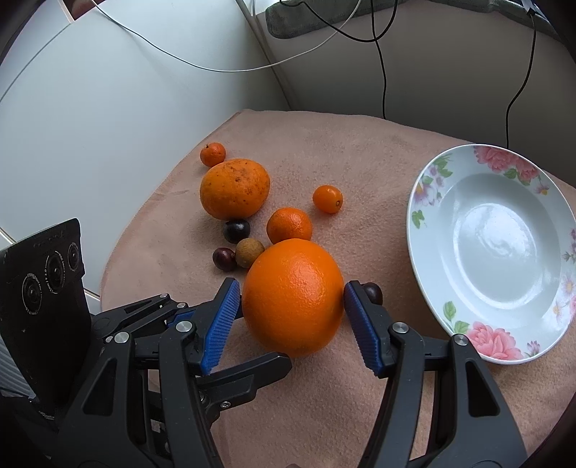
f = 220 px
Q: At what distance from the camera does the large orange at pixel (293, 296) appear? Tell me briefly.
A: Around 10.8 cm.
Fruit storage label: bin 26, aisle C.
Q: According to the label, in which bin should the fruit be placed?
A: Bin 26.
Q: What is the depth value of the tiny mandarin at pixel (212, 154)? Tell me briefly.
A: Estimated at 30.8 cm.
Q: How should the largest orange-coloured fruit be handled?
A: Gently, without squeezing hard.
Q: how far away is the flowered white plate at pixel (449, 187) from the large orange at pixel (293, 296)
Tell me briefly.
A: About 14.8 cm, straight-line.
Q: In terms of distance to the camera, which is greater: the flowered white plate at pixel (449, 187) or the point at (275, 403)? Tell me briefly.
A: Looks like the flowered white plate at pixel (449, 187).
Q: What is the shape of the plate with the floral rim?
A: The plate is round.
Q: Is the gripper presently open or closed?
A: The gripper is partly open, with its two fingers apart on either side of a fruit.
